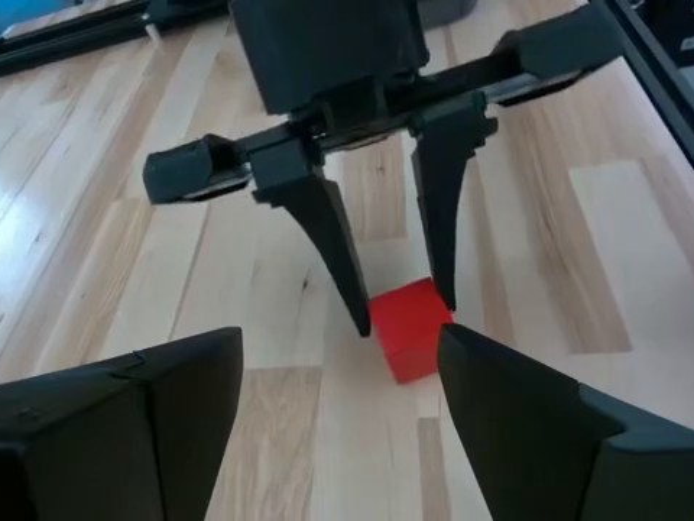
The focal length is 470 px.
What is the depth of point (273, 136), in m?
0.190
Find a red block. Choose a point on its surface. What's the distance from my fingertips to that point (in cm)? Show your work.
Where the fingertips would meet: at (338, 347), depth ≈ 11.0 cm
Red block: at (411, 313), depth ≈ 19.9 cm
Ahead = object depth - fingertip depth = 19.9 - 11.0 = 8.9 cm
Right of the fingertips ≈ 3.9 cm
Down from the fingertips ≈ 0.1 cm
Total distance = sqrt(ahead^2 + right^2 + down^2) = sqrt(8.9^2 + 3.9^2 + 0.1^2) = 9.7 cm
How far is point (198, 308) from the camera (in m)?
0.272
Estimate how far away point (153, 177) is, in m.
0.191
